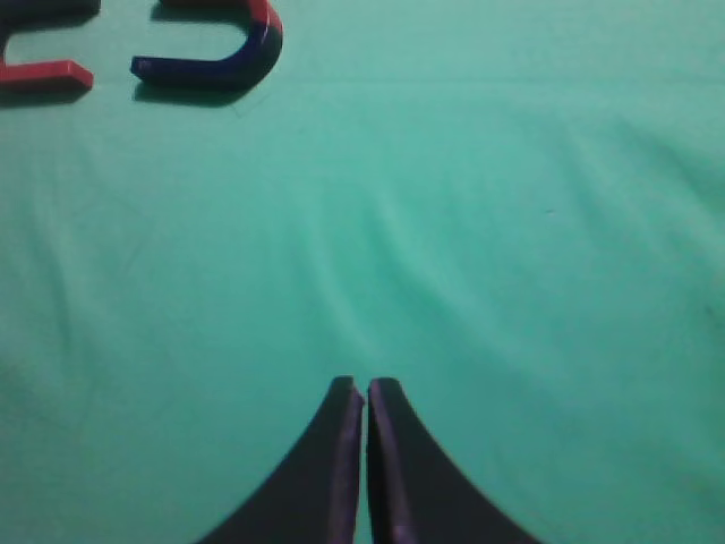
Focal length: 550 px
Input: Please identify which of the point at (313, 525) and the point at (327, 113) is nearest the camera.
Output: the point at (313, 525)
Input: how far between the point at (395, 525) and the point at (424, 158)
Answer in centimeters.
Output: about 27.6 cm
Input: Which is closest to the camera between the point at (452, 36) and the point at (395, 525)?
Output: the point at (395, 525)
